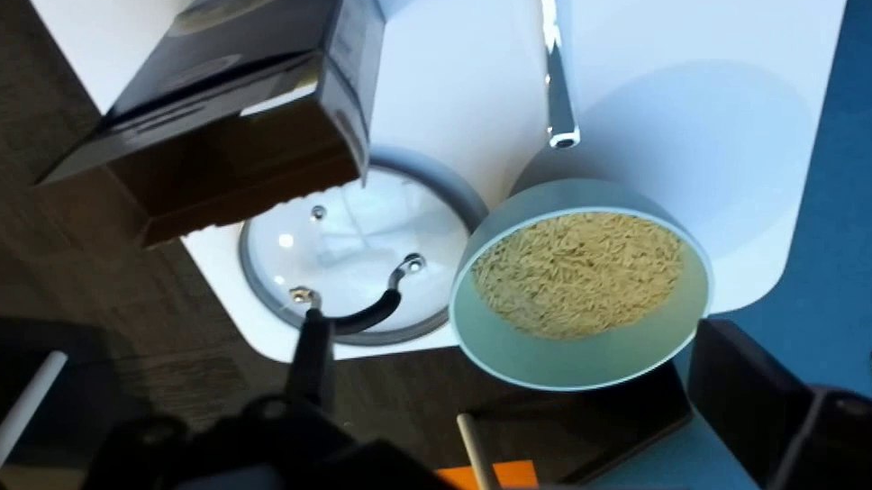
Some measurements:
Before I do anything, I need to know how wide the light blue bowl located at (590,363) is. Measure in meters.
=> 0.150 m
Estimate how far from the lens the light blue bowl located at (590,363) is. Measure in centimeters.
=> 44.0 cm
